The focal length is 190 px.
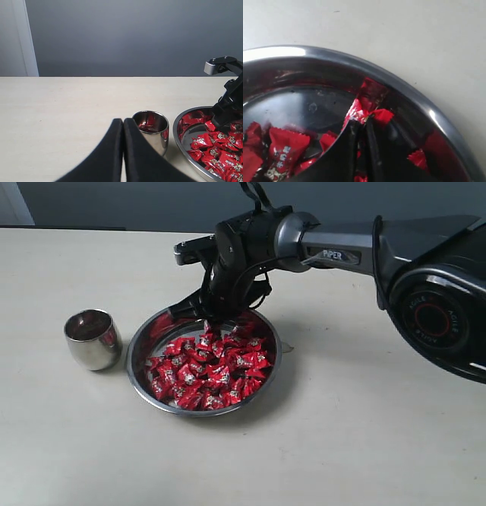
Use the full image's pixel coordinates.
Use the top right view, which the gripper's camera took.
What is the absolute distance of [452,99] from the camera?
138 millimetres

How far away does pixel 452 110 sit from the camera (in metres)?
0.137

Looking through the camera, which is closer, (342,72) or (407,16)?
(342,72)

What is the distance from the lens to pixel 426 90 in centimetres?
13.9

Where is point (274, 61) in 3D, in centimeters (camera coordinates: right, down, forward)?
(-5.4, -1.3, 11.4)

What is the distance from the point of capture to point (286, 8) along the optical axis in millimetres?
146

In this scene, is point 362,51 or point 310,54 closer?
point 310,54

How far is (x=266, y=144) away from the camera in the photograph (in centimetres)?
13.6

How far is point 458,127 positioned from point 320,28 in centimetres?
12.7

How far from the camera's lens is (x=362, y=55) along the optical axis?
142mm

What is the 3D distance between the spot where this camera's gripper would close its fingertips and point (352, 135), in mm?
28

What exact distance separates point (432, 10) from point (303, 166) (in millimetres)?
145

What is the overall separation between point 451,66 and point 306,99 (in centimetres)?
11.0

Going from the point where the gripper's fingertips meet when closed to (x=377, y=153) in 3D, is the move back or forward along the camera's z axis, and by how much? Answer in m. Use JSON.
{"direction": "back", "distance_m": 0.041}

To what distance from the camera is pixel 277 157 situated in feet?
0.429

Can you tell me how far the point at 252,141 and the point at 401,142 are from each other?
0.105 meters

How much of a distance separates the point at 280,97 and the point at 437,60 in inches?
4.72

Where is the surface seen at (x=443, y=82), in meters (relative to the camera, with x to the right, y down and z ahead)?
(0.059, -0.001, 0.138)

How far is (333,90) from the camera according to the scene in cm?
13.7

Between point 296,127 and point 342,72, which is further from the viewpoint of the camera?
point 296,127

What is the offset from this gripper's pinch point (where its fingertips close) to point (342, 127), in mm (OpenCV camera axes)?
(-15, 1, 16)

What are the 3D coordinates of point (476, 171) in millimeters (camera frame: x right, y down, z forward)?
(62, 49, 104)

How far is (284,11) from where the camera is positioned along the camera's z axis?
0.478 feet

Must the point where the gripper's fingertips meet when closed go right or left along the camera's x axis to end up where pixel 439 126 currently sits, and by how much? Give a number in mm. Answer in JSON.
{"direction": "right", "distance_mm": 42}
